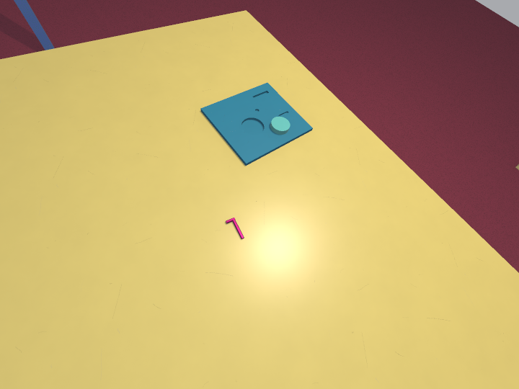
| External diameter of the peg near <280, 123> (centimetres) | 4.5 |
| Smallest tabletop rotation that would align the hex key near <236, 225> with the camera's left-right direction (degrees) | 62 |
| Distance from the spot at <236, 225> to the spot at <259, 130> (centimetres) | 24.6 |
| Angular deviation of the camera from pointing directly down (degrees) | 29 |
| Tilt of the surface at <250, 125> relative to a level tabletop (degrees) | 0 |
